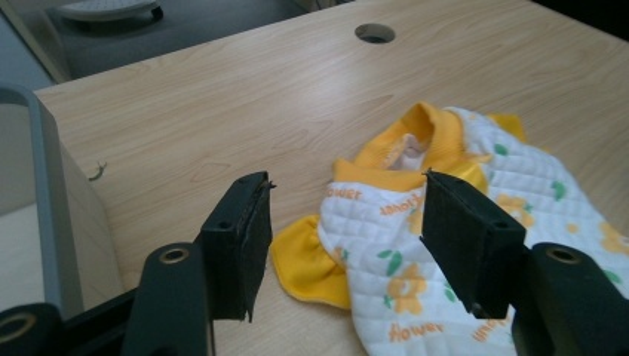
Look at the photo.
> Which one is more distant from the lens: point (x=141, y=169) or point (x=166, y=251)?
point (x=141, y=169)
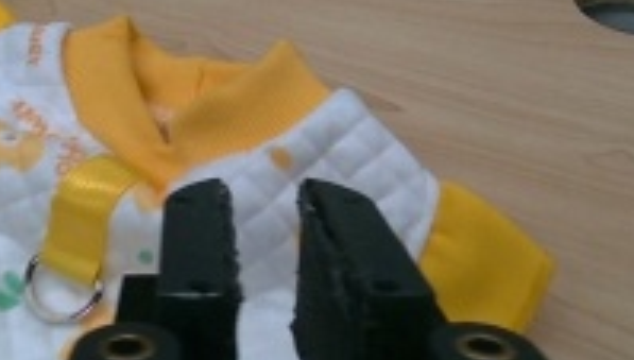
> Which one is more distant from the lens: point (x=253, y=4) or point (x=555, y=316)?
point (x=253, y=4)
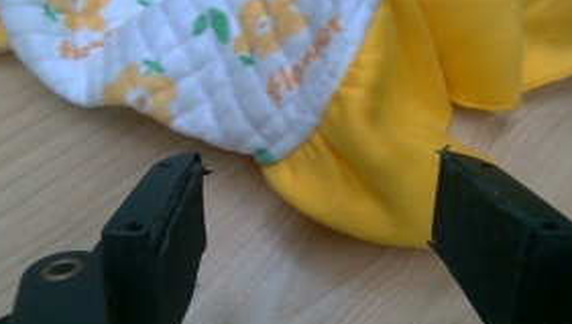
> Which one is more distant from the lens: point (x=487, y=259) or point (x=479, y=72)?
point (x=479, y=72)
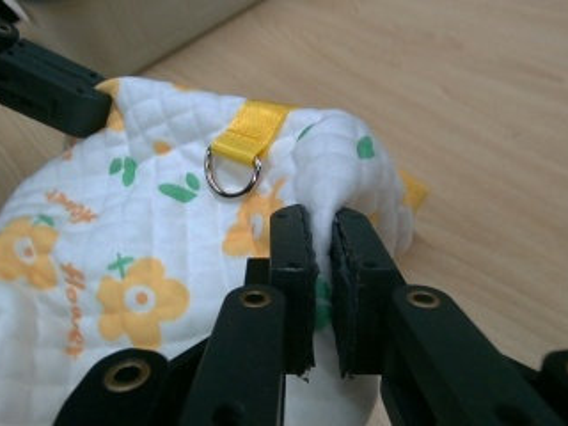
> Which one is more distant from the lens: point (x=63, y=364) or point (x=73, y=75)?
point (x=73, y=75)
